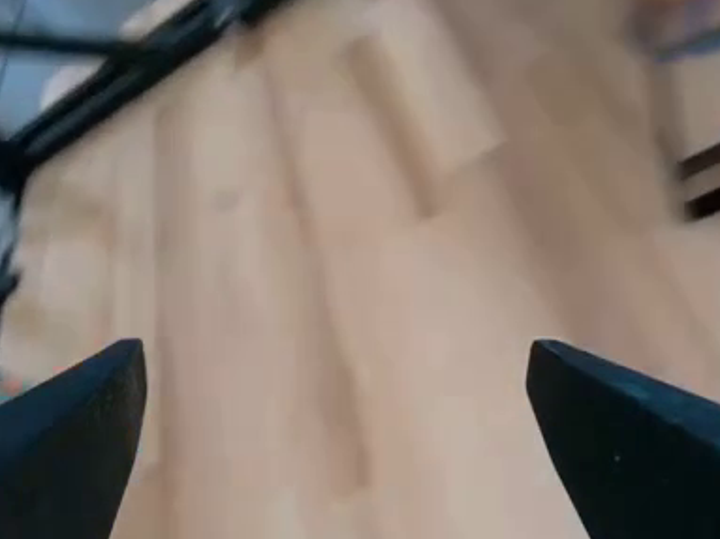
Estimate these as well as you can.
Of the pair the surface at column 514, row 76 and the surface at column 696, row 209, the one farther out is the surface at column 514, row 76.
Along the camera's viewing axis, the surface at column 297, row 151 is 462 mm out.
The camera sees the surface at column 143, row 498 at a depth of 368 mm.
